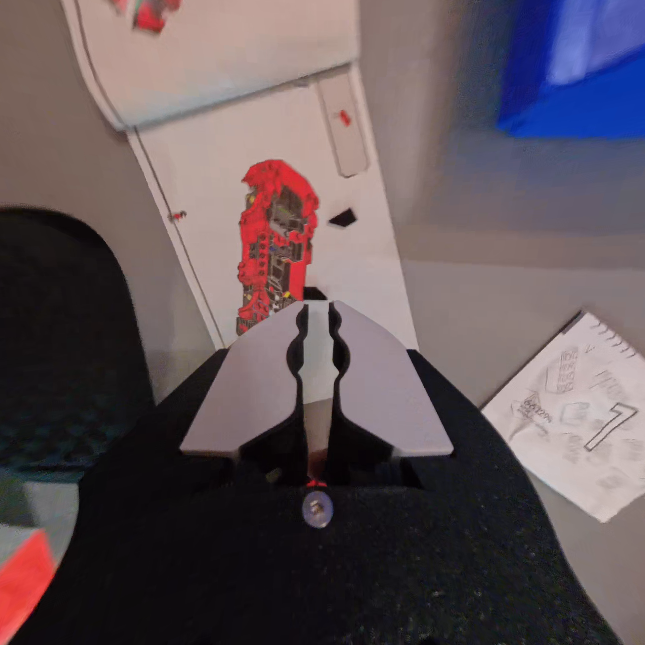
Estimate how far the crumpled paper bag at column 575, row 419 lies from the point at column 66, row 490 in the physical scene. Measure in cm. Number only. 37.4
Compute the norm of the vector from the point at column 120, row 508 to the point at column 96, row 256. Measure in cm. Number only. 15.9
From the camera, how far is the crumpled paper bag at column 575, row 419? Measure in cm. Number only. 17.5
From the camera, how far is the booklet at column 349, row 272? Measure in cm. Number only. 16.2
